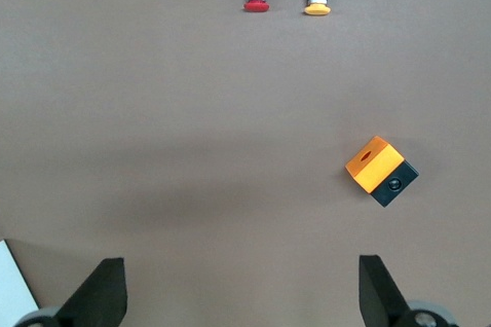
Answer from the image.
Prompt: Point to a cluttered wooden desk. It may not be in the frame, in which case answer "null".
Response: null

